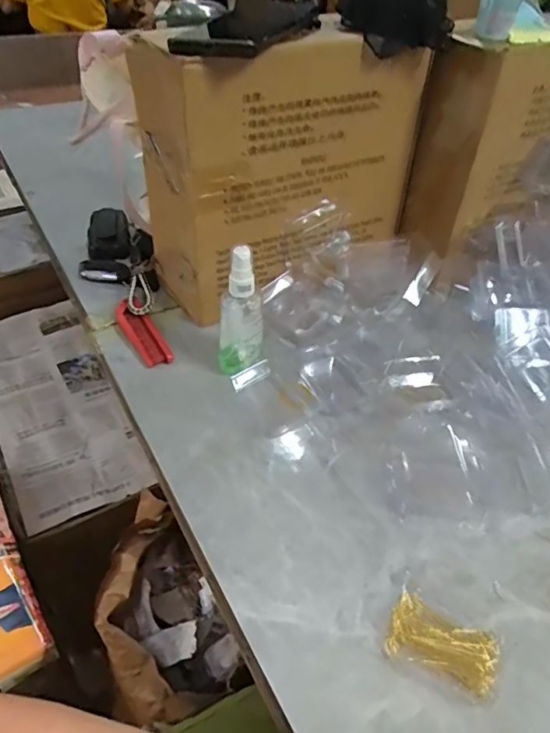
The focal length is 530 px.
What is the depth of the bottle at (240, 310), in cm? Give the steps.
Edges: (244, 245), (238, 373)
True span ≈ 12.3 cm
Apparent span = sqrt((244 - 238)^2 + (373 - 245)^2) = 128 px
Depth = focal length * true span / apparent span = 530 * 12.3 / 128 = 50.9 cm
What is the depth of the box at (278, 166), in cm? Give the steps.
Edges: (208, 57), (208, 325)
True span ≈ 30.2 cm
Apparent span = 325 - 57 = 268 px
Depth = focal length * true span / apparent span = 530 * 30.2 / 268 = 59.7 cm
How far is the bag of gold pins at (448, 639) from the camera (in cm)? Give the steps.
Edges: (389, 619), (497, 669)
True span ≈ 7.9 cm
Apparent span = sqrt((497 - 389)^2 + (669 - 619)^2) = 119 px
Depth = focal length * true span / apparent span = 530 * 7.9 / 119 = 35.2 cm
